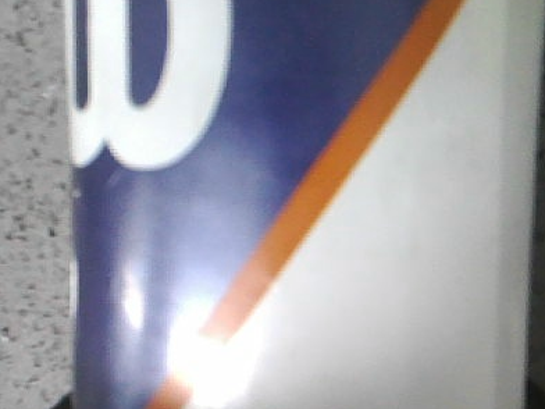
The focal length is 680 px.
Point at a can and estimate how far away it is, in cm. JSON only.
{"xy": [305, 89], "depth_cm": 6.6}
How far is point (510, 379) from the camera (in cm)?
7.4
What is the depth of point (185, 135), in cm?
6.8
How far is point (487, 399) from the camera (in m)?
0.07
